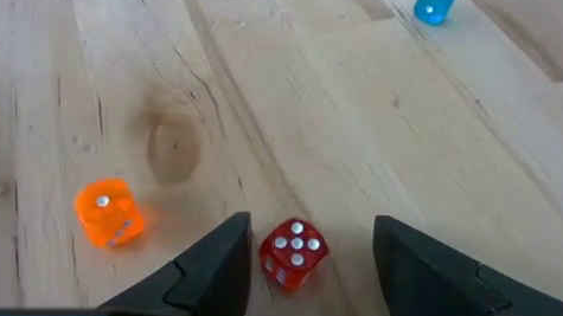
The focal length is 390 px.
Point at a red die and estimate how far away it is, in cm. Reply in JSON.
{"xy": [292, 255], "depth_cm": 9.9}
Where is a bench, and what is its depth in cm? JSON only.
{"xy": [395, 109], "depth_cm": 14.4}
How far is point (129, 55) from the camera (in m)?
0.148
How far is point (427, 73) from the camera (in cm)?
15.6
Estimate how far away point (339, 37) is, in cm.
16.4
